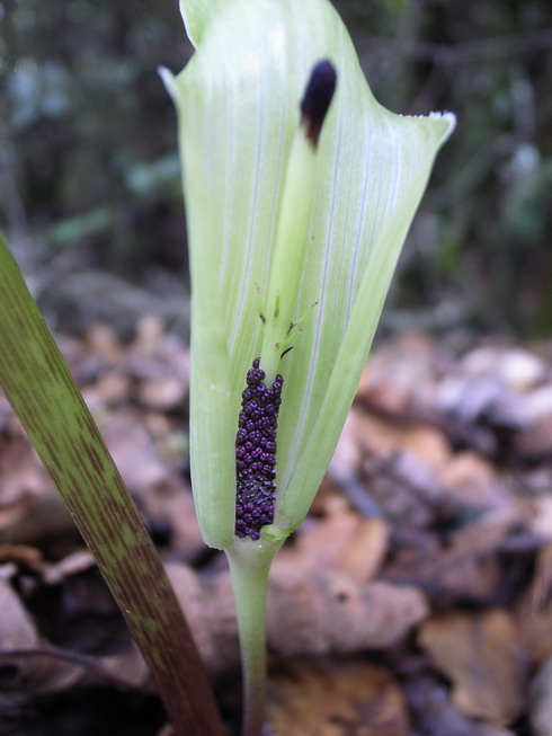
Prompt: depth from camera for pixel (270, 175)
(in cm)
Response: ~15.4 cm

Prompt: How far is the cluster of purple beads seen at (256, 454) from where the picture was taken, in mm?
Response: ~155 mm

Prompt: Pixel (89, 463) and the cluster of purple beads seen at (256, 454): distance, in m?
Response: ~0.025 m

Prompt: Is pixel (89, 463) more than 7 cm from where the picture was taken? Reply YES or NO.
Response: YES

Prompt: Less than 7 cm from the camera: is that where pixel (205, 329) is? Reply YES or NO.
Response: NO

